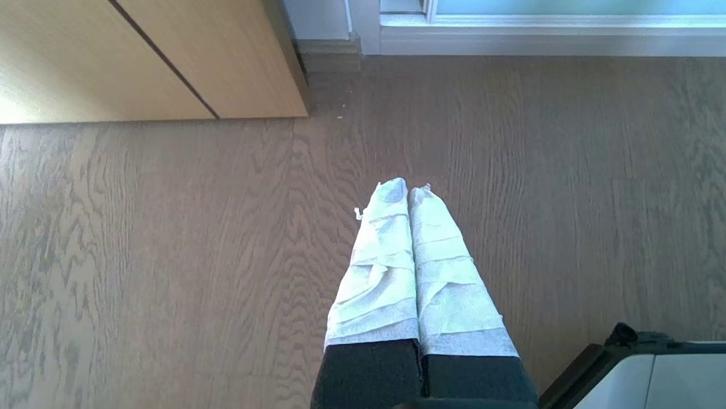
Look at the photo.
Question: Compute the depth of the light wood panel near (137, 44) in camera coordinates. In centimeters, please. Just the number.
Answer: 52.3

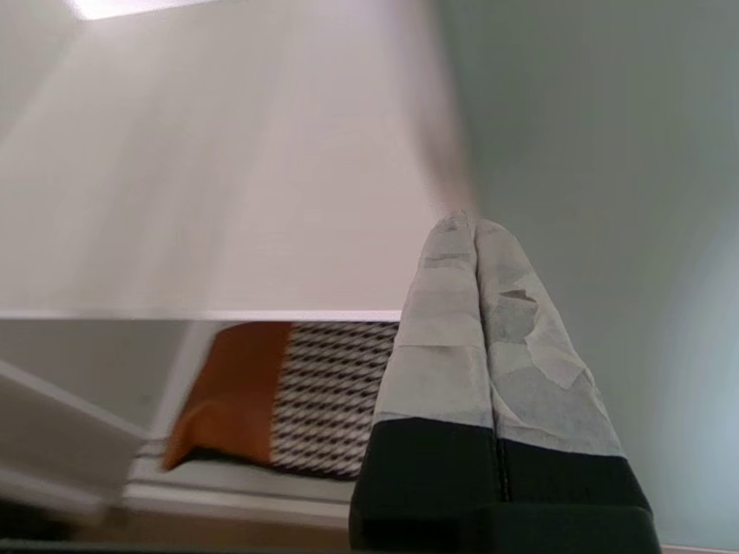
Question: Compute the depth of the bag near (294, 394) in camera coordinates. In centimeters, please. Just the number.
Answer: 79.6

